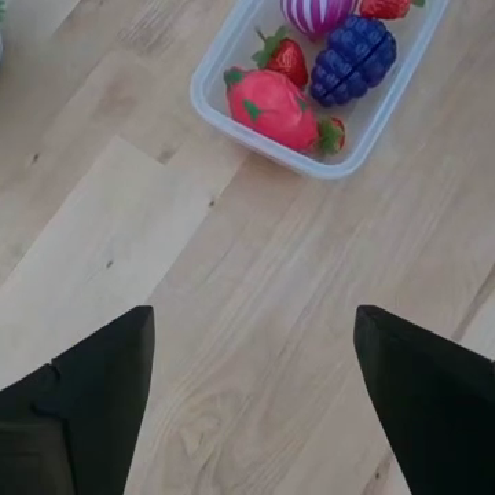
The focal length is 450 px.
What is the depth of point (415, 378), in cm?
8.0
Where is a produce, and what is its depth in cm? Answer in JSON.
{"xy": [356, 59], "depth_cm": 29.2}
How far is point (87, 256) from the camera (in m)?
0.32
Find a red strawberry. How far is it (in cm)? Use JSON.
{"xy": [279, 57], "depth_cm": 30.9}
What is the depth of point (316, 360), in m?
0.30
